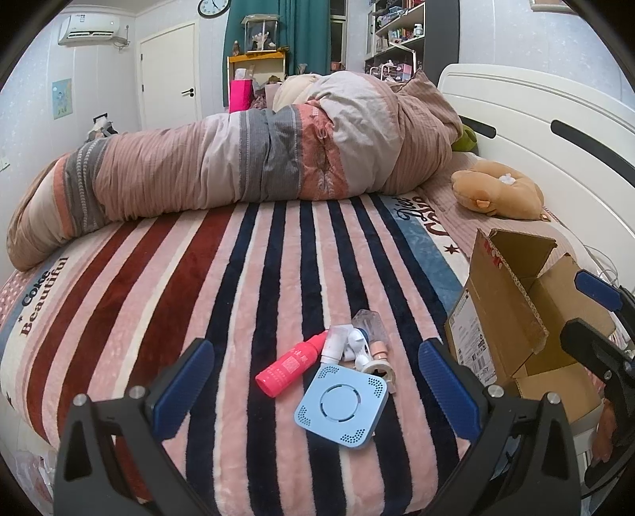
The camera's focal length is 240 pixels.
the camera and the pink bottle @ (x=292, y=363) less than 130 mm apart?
no
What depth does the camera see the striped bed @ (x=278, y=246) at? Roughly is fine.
485 mm
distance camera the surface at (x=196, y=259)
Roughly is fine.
440 mm
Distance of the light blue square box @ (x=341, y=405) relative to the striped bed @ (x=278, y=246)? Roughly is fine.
340 mm
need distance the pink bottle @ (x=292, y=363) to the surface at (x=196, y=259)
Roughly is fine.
303 mm
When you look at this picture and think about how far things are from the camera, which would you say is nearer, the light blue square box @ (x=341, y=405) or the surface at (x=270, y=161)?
the light blue square box @ (x=341, y=405)
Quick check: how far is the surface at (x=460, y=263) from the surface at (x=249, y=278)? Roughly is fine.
421 mm
